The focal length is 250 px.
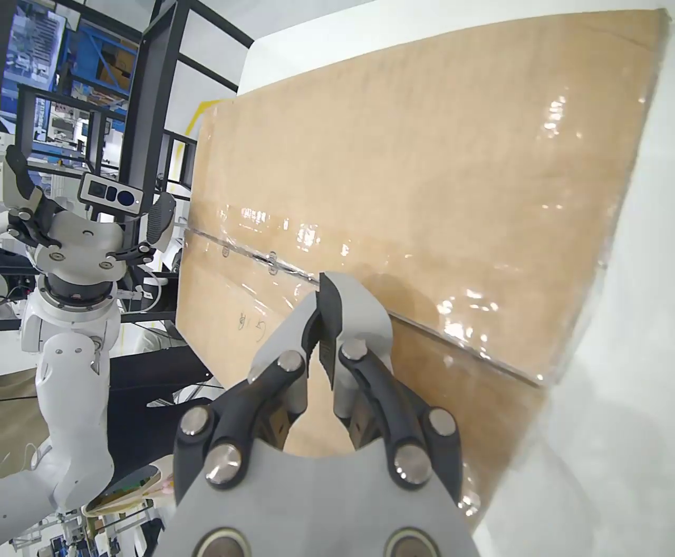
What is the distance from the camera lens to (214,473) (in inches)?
2.16

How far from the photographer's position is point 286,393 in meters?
0.077

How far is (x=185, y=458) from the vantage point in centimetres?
6.0

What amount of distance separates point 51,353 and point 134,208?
0.198 m

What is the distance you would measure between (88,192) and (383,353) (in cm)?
37.9

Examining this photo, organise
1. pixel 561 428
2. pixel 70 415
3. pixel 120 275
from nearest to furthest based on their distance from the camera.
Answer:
pixel 561 428, pixel 120 275, pixel 70 415

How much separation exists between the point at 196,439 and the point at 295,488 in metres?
0.027

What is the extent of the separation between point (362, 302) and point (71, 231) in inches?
11.07

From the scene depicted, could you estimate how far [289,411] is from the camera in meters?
0.082

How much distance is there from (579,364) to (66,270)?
0.452m

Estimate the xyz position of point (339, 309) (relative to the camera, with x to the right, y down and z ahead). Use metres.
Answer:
(0.003, 0.013, 0.094)

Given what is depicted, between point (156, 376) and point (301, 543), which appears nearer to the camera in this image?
point (301, 543)

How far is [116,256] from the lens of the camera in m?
0.242

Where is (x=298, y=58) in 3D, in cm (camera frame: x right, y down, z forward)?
(-5.1, -35.9, 40.3)

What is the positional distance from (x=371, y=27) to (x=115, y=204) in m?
0.396

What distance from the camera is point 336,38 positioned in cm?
35.3

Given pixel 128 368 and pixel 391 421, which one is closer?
pixel 391 421

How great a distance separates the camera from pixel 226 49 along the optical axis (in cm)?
163.4

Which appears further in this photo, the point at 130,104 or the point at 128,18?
the point at 128,18

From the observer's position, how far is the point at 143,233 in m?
0.250

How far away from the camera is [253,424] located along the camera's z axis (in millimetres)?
66

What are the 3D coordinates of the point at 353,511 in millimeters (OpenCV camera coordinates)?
(5, 50, 53)

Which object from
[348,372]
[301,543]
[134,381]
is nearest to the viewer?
[301,543]
